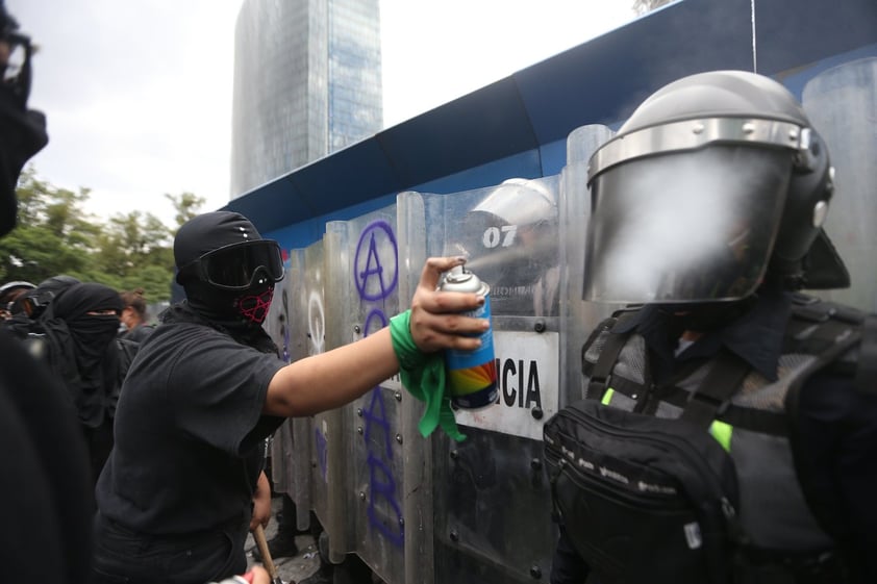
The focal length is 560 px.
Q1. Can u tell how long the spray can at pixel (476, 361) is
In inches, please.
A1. I'd put the spray can at pixel (476, 361) at 6.8 inches.

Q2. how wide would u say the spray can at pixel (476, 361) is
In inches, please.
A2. Maybe 2.3 inches.

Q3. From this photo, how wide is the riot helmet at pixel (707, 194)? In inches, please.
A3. About 10.5 inches.

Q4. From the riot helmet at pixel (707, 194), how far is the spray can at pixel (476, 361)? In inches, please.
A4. Somewhere around 12.7 inches.

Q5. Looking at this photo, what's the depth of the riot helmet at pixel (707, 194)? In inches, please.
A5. Approximately 24.6 inches.

